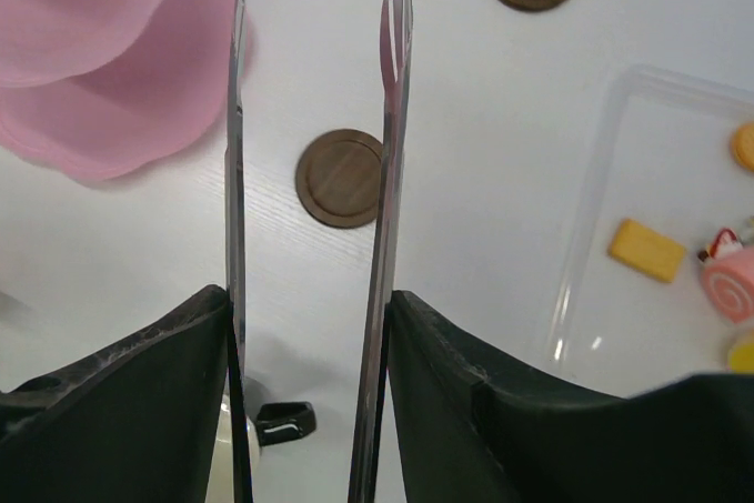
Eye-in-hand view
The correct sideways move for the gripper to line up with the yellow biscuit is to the right.
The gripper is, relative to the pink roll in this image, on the left.
